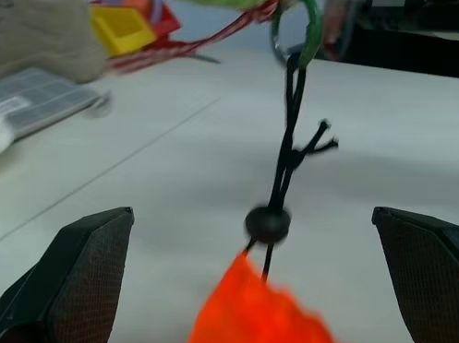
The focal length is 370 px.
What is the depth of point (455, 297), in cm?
6.8
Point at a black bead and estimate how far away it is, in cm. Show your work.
Position in the image: (267, 224)
Edges: (244, 222), (288, 229)
Apparent size = sqrt((288 - 244)^2 + (229 - 222)^2) = 45 px
Real size ≈ 1.7 cm
Depth = focal length * real size / apparent size = 370 * 1.7 / 45 = 14.0 cm
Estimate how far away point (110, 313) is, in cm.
8.1
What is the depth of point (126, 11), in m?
0.67
